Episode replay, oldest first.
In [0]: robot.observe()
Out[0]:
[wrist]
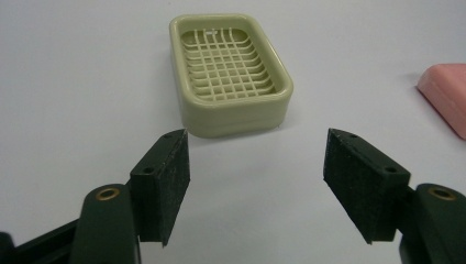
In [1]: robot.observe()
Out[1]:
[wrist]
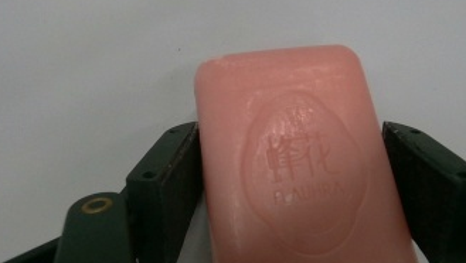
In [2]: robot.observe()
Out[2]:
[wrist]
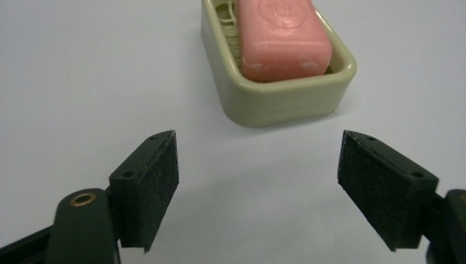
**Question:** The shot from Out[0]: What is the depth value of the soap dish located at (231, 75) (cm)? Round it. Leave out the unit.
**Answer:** 21

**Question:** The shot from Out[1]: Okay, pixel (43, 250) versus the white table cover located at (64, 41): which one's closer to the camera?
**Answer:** pixel (43, 250)

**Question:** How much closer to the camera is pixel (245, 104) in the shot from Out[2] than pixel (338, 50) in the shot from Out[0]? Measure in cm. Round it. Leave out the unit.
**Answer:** 13

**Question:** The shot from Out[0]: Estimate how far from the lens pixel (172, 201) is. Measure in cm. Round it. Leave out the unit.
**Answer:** 8

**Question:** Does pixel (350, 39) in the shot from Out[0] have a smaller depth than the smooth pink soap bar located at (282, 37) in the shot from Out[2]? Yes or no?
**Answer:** No

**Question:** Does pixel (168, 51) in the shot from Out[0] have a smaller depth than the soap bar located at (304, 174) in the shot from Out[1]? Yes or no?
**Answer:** No

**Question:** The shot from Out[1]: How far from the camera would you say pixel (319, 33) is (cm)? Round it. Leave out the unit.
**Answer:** 13

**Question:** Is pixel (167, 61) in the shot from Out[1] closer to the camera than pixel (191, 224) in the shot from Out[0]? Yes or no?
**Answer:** Yes

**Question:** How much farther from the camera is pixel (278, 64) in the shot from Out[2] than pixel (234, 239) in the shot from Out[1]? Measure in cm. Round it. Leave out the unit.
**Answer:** 7

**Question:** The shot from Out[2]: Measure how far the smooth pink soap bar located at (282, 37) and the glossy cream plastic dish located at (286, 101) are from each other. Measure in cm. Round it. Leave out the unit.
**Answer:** 4

